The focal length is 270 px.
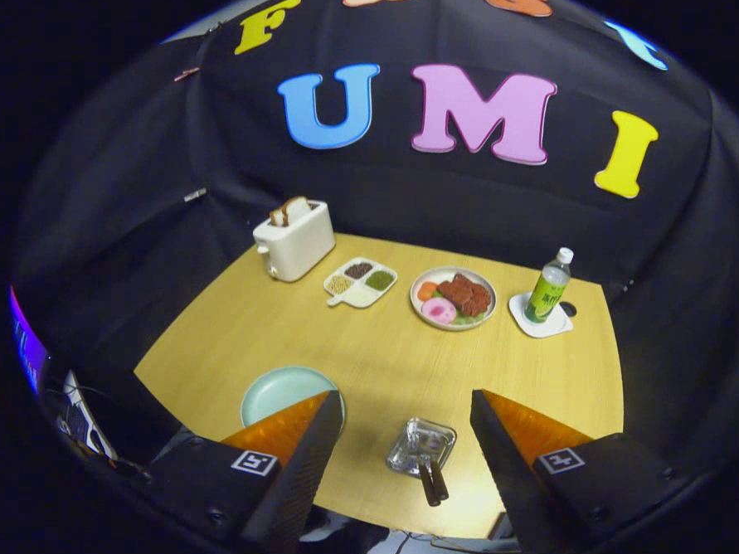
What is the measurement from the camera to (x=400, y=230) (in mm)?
875

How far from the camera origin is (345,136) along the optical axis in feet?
2.291

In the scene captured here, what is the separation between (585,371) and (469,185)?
60.2cm

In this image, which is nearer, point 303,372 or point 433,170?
point 303,372

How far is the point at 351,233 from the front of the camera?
969mm

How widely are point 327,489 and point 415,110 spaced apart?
92.9cm

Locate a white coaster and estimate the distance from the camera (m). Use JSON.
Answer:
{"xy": [545, 329], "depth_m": 0.491}

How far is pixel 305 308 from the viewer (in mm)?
658

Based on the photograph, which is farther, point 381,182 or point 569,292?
point 381,182

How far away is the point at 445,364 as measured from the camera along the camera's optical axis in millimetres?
482

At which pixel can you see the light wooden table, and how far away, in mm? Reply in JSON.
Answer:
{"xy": [403, 356], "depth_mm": 513}

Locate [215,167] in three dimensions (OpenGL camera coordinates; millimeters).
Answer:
(-704, 555, -974)

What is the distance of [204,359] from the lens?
0.548m

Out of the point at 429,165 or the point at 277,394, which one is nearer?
the point at 277,394

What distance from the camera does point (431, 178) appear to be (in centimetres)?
69.3

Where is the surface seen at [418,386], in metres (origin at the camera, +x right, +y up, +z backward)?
(0.084, -0.229, -0.451)

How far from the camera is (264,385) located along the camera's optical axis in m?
0.462

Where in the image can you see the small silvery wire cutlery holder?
(421,445)

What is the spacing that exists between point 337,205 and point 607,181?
833 mm

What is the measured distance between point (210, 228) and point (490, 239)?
1208 mm

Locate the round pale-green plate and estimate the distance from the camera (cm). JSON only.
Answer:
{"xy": [283, 393], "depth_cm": 45.8}
